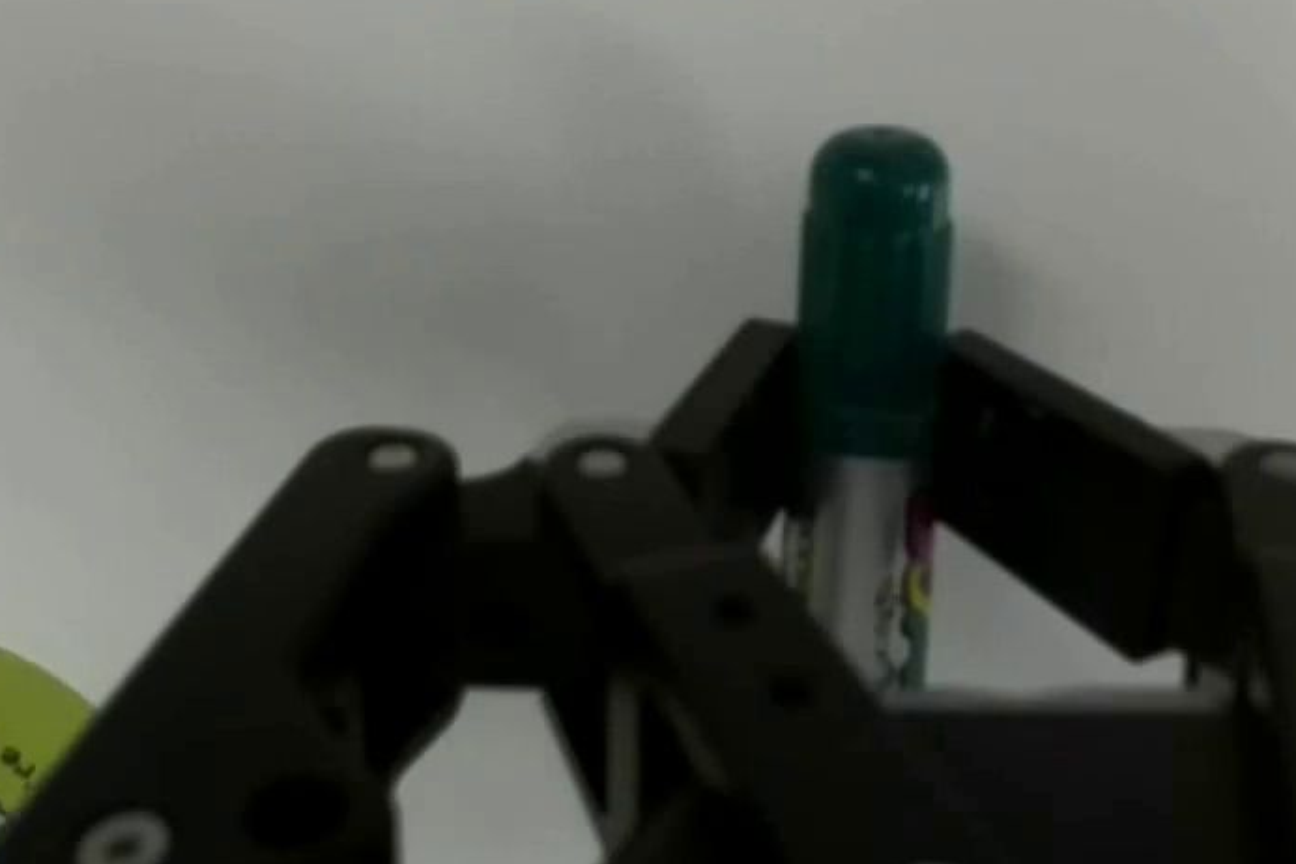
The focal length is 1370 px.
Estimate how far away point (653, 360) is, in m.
0.190
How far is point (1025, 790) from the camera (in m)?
0.088
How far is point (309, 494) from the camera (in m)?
0.119
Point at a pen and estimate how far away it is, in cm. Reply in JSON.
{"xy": [874, 287], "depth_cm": 14.9}
